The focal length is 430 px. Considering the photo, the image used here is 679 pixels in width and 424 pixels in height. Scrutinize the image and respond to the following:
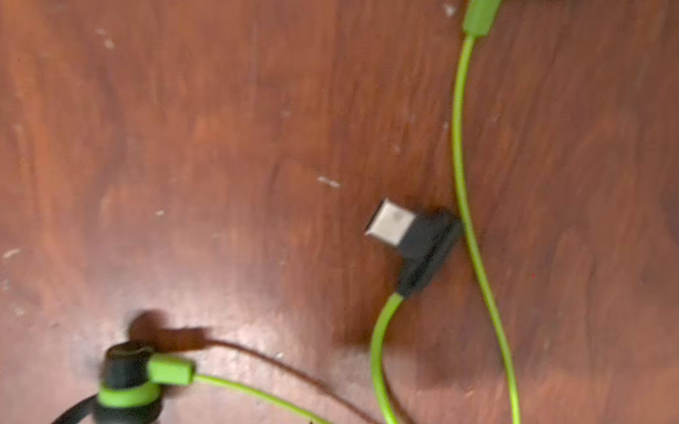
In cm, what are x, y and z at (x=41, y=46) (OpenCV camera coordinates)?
(-5.9, -3.1, 9.0)

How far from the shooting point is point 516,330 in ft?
0.328

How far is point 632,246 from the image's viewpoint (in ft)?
0.303

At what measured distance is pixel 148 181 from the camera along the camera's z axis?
96 millimetres

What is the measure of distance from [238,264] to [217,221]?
0.034 ft

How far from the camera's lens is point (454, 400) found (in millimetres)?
106

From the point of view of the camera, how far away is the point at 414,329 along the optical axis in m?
0.101

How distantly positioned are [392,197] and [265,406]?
6.0cm

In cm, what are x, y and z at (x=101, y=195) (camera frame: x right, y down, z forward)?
(-5.1, -0.3, 9.8)

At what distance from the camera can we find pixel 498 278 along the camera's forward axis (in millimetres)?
97

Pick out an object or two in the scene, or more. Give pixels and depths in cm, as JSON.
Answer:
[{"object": "table", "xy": [46, 102], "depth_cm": 9.3}]

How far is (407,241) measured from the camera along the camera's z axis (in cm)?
8.8

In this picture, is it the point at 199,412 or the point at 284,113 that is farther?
the point at 199,412

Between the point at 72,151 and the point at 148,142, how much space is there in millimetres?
16

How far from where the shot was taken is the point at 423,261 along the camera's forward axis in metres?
0.091

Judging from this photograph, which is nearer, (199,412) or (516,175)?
(516,175)
